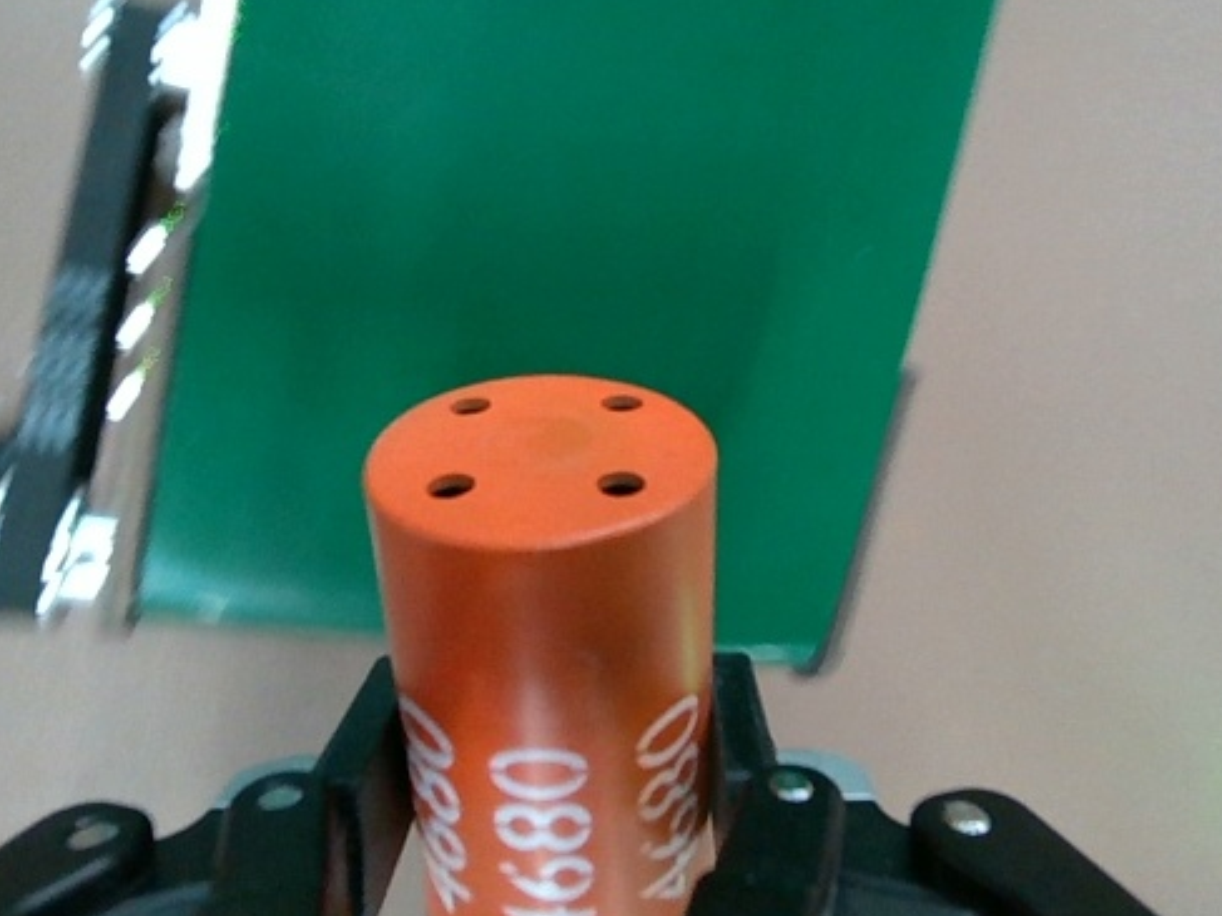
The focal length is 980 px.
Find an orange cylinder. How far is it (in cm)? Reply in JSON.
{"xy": [543, 505], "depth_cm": 11.2}
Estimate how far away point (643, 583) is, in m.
0.111
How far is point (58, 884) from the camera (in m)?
0.098
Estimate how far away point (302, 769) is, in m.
0.122
